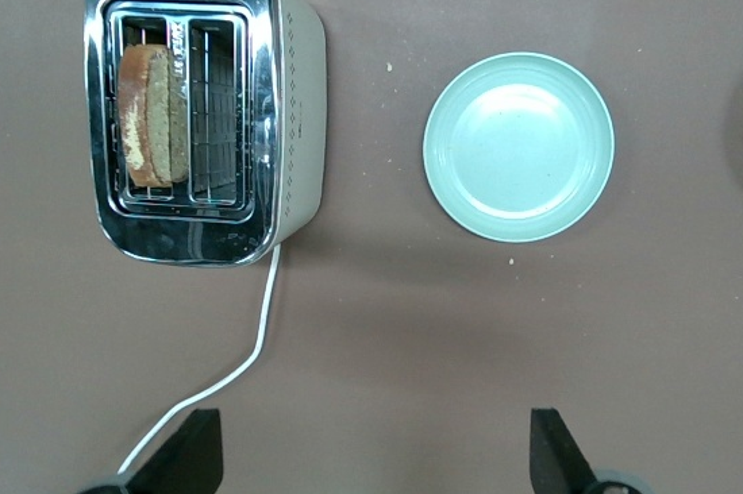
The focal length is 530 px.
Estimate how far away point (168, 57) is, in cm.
38.9
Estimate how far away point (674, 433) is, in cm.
62.4
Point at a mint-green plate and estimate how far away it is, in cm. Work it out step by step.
Location: (519, 134)
Edges: (450, 215), (587, 79)
Apparent size = sqrt((587 - 450)^2 + (215 - 79)^2) = 193 px
Actual size ≈ 19.9 cm
Depth = focal length * actual size / apparent size = 530 * 19.9 / 193 = 54.6 cm
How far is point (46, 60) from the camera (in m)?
0.581
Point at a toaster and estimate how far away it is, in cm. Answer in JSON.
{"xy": [242, 39], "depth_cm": 38.8}
